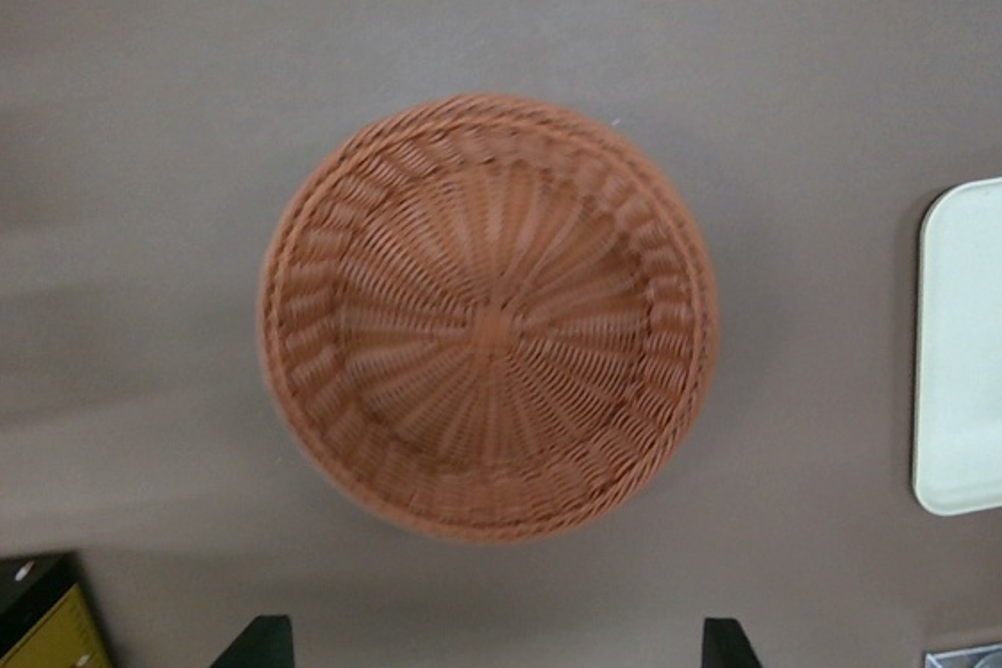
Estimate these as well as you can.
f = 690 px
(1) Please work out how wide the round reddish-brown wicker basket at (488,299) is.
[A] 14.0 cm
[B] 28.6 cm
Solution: B
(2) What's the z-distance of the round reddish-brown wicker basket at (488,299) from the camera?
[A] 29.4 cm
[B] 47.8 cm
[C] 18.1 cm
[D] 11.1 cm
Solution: B
